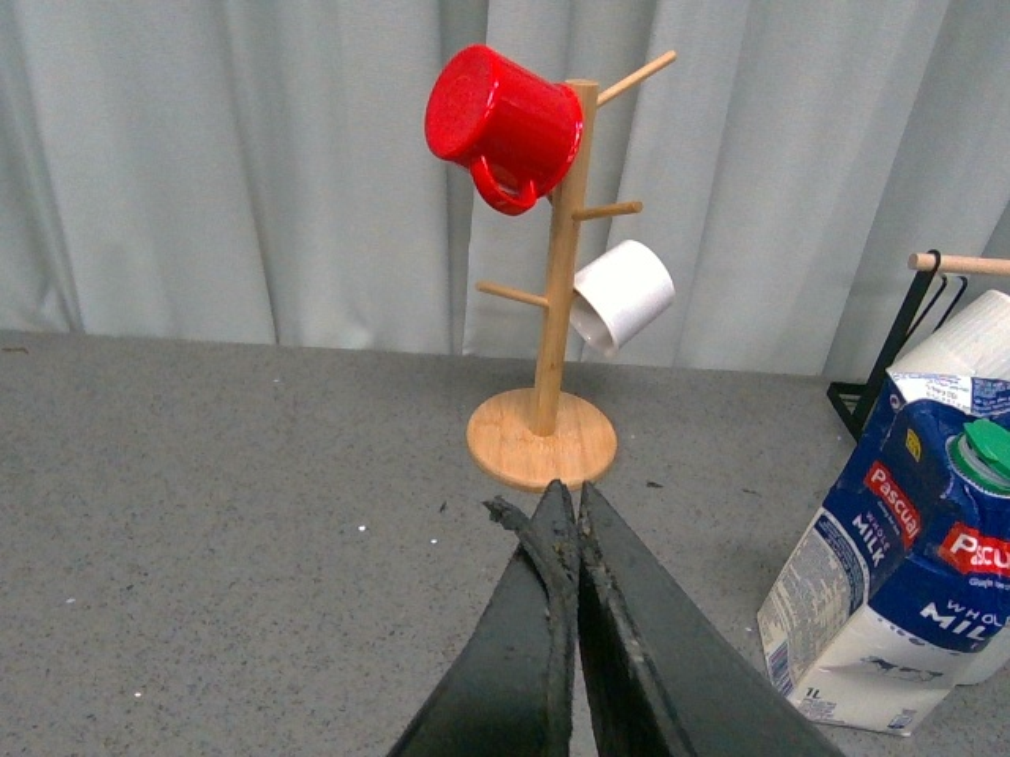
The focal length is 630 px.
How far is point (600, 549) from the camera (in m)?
0.081
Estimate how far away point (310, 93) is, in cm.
53.3
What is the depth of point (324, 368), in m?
0.634
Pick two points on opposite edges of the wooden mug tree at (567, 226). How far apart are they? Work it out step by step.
Physical size ≈ 29.5 cm
Edge pixels: (528, 490), (589, 81)
Apparent size = √((589 − 528)² + (490 − 81)²) = 414 px
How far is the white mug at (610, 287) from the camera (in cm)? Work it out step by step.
Physical size ≈ 6.5 cm
Edge pixels: (589, 263), (645, 326)
Apparent size = √((645 − 589)² + (326 − 263)²) = 84 px
Depth = focal length × physical size / apparent size = 630 × 6.5 / 84 = 48.8 cm
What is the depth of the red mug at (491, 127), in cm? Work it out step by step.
Physical size ≈ 9.2 cm
Edge pixels: (430, 97), (568, 166)
Apparent size = √((568 − 430)² + (166 − 97)²) = 154 px
Depth = focal length × physical size / apparent size = 630 × 9.2 / 154 = 37.6 cm
